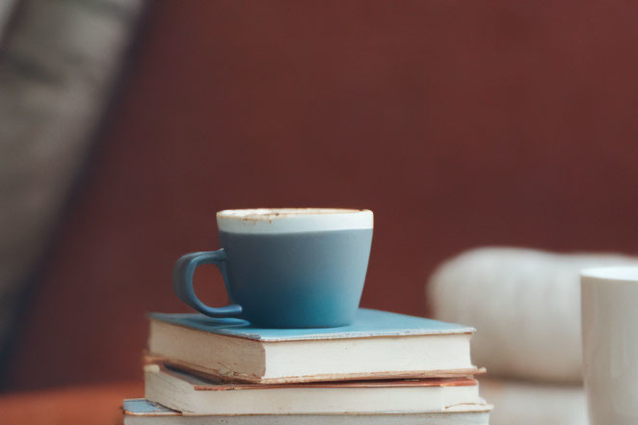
[request] If I'm looking through this camera, how far away is the blue ceramic cup near <284, 266>?
[reply] 87.2 centimetres.
[request] what is distance of the blue book cover near <357, 329> to the camera
[reply] 87.6 centimetres or so.
[request] At what distance from the camera does the top book of stack near <313, 349> appear?
[reply] 85.5 centimetres, roughly.
[request] What's the camera depth reading for the spot at pixel <261, 289>?
[reply] About 88.1 centimetres.
[request] What is the distance between the blue book cover near <357, 329> and the spot at pixel <261, 289>, measured point to point?
[reply] Best guess: 5.7 centimetres.
[request] i need the depth for the spot at pixel <234, 222>
[reply] Around 88.0 centimetres.
[request] The spot at pixel <634, 422> is how far from the camera?
[reply] Close to 87.0 centimetres.
